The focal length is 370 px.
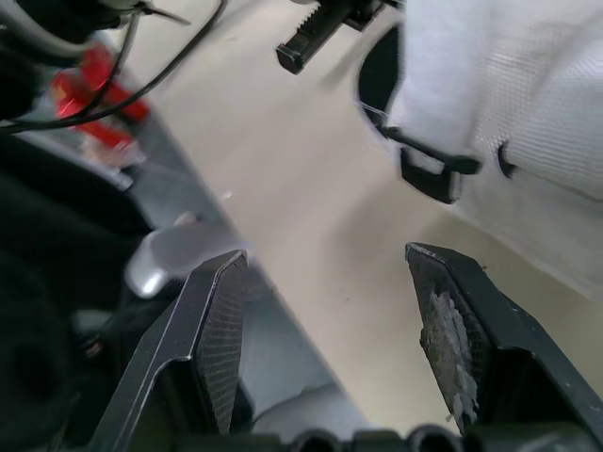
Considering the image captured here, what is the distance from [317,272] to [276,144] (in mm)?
86

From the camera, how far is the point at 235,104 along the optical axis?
251mm

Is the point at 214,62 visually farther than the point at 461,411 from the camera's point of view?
Yes

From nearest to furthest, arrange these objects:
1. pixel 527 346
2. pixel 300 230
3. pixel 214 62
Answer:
pixel 527 346, pixel 300 230, pixel 214 62

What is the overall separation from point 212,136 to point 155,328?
0.678ft

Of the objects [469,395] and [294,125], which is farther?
[294,125]

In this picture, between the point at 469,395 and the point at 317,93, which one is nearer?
the point at 469,395

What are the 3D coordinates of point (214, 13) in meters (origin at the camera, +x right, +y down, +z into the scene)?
(-0.072, -0.173, 0.287)

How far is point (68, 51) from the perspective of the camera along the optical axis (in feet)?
0.751

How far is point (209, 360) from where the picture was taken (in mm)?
67

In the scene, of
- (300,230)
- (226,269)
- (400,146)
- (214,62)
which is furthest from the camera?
(214,62)

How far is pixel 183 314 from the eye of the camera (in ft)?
0.228

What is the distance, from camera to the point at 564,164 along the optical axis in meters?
0.070

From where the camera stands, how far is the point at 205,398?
0.210 feet

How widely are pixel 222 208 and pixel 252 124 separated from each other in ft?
0.192

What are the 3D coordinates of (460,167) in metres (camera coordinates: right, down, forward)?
(0.044, -0.018, 0.103)

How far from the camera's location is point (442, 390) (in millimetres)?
79

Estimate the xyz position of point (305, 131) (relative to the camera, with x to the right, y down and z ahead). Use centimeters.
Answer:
(0.1, -5.8, 21.4)

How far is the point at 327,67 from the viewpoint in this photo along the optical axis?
0.716 ft

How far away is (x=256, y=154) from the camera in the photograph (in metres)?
0.229

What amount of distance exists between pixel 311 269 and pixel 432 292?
0.106 m

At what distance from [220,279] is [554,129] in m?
0.075

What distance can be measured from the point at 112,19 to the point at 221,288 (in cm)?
22.6
